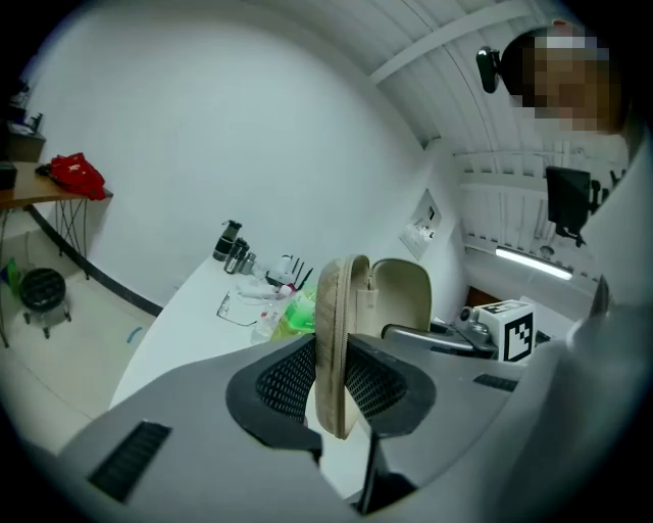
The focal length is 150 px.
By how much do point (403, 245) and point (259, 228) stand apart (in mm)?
1217

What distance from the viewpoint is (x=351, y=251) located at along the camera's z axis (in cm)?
134.6

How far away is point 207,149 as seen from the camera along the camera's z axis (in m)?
0.702

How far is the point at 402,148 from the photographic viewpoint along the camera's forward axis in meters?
1.237

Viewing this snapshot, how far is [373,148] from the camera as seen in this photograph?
3.707 feet

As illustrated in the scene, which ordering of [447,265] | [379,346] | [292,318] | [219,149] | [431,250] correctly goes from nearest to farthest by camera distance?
[379,346] < [292,318] < [219,149] < [431,250] < [447,265]

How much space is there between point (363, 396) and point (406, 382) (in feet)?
0.148

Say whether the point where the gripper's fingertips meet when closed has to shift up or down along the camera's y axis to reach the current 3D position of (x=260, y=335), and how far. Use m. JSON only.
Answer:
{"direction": "down", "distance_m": 0.189}

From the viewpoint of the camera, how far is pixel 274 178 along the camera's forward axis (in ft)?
3.081

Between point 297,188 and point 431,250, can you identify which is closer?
point 297,188

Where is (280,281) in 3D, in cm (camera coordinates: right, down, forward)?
(-28.7, 13.5, 96.3)

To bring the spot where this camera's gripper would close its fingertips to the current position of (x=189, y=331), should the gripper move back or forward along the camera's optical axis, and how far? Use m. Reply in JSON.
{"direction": "forward", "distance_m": 0.219}

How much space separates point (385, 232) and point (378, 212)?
18.9 centimetres

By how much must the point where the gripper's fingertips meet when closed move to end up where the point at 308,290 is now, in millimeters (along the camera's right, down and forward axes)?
(-59, 42, 368)

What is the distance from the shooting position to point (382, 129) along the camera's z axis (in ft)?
3.599

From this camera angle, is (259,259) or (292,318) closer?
(292,318)

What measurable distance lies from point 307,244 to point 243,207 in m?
0.530

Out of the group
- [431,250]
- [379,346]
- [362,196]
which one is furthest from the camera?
[431,250]

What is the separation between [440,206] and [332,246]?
1289mm

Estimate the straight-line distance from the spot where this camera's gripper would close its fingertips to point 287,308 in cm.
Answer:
40.2

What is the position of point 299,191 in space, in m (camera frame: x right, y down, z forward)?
(-0.180, -0.489, 1.031)

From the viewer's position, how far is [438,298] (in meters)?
2.556

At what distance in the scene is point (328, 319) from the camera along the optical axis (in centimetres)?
10.3

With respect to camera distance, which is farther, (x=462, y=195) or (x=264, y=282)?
(x=462, y=195)

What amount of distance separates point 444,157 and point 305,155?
151.5cm

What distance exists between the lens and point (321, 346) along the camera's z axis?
0.101m

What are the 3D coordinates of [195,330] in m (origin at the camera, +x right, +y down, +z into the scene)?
(-0.376, 0.204, 0.347)
